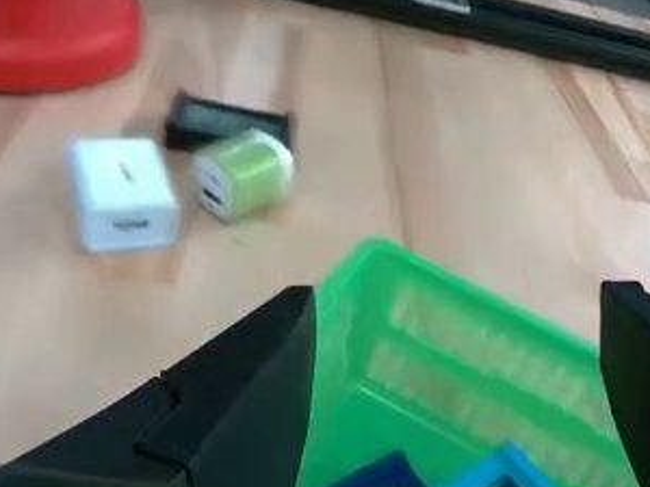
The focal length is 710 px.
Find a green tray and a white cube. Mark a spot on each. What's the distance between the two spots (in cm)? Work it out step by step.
Green tray: at (449, 377), depth ~ 24.6 cm
White cube: at (128, 204), depth ~ 27.4 cm
Gap in the image plane ~ 13.7 cm
Depth gap = 27.4 - 24.6 = 2.8 cm
Total distance = sqrt(gap in the image plane**2 + depth gap**2) = sqrt(13.7**2 + 2.8**2) = 14.0 cm
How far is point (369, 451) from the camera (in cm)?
23.8
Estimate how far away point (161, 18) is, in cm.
46.1
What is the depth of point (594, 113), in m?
0.527
